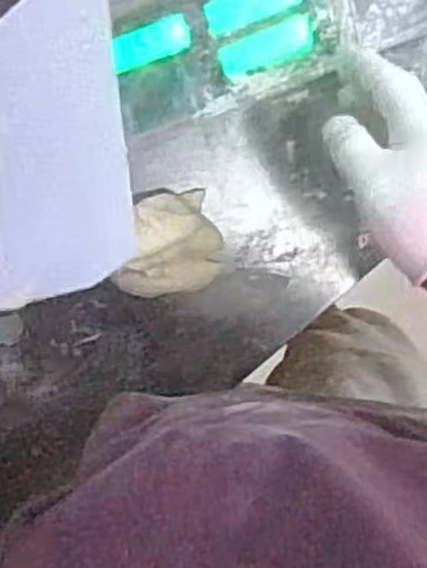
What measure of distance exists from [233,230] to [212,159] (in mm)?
58

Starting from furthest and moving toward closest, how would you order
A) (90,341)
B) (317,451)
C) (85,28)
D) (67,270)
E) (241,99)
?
(90,341), (241,99), (67,270), (85,28), (317,451)

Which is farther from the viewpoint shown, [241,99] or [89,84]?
[241,99]

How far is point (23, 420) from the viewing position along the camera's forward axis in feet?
2.078

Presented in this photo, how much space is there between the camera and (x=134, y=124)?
574mm

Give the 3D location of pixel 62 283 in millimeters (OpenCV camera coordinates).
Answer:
(-93, 0, 500)

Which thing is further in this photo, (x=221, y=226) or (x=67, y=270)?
(x=221, y=226)

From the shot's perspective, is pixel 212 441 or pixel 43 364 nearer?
pixel 212 441

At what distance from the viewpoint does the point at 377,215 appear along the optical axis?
1.531 ft

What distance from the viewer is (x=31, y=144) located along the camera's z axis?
0.441 meters

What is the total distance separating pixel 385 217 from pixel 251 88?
171mm

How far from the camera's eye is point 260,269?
637 millimetres

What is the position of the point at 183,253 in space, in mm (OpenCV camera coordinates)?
(-22, -23, 606)

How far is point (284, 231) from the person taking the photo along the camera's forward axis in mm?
635

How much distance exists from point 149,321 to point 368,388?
0.644ft

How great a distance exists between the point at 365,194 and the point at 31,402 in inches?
12.66

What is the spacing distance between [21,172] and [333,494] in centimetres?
24.2

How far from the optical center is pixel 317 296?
2.116ft

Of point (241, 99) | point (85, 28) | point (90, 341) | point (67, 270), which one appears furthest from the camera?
point (90, 341)

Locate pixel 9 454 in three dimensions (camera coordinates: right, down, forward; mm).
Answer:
(-156, 131, 629)

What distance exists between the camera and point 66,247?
1.616ft

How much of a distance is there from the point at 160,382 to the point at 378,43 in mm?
312

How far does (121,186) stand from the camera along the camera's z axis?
1.672ft
